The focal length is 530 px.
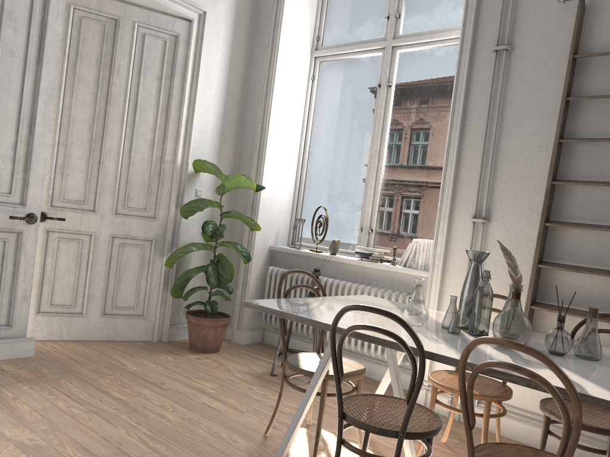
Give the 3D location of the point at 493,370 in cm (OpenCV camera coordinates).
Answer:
(64, 47, 179)

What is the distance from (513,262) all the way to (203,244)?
284cm

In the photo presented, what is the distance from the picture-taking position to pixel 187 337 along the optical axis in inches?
192

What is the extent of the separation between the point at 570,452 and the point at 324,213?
12.0 feet

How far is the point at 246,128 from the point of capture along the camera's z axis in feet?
16.7

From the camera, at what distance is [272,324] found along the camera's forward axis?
4845 mm

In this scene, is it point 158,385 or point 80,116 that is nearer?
point 158,385

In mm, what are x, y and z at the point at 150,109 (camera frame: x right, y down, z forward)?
(-1314, -1054, 4491)

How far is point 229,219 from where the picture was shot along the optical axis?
5137mm

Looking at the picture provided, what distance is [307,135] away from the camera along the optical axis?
17.2ft

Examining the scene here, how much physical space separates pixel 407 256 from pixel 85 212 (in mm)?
2629

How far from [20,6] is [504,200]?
3487 millimetres

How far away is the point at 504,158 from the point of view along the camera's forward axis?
350cm

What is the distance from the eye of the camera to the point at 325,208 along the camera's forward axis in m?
4.78

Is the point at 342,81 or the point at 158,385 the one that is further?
the point at 342,81

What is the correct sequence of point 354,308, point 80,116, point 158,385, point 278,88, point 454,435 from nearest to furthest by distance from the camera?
point 354,308, point 454,435, point 158,385, point 80,116, point 278,88

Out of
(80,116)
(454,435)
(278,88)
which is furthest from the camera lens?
(278,88)

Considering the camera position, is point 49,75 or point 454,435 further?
point 49,75

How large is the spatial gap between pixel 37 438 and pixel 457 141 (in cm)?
307

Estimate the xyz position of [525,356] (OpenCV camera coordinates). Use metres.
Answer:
(0.86, 0.48, 2.07)

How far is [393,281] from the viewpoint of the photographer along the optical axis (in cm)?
427

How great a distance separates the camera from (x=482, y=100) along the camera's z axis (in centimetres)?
362

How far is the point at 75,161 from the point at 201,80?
50.8 inches
